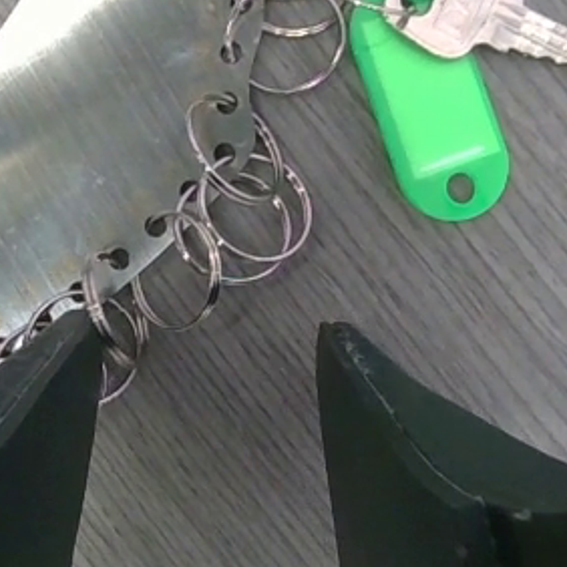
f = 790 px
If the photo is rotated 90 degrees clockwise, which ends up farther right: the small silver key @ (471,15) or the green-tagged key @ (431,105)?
the small silver key
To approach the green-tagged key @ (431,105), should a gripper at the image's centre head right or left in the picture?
right
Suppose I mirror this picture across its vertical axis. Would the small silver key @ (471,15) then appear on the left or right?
left
